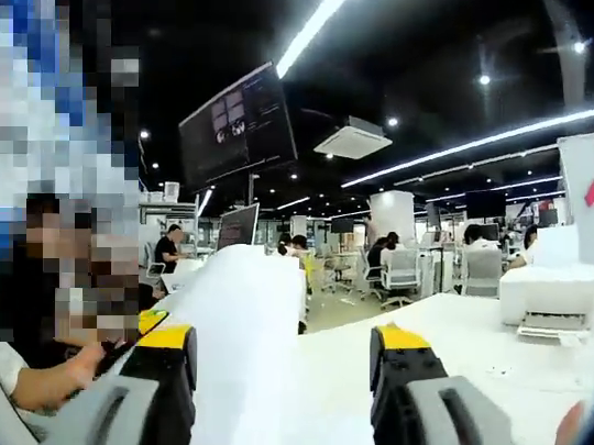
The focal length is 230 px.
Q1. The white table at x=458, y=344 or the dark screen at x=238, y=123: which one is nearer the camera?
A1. the white table

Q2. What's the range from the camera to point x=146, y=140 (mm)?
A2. roughly 3240 mm

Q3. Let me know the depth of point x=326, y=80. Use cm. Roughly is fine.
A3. roughly 239 cm

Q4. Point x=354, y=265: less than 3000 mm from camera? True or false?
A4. false

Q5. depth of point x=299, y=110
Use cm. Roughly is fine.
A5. roughly 295 cm

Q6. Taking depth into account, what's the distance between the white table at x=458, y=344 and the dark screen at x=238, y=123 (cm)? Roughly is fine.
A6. roughly 95 cm

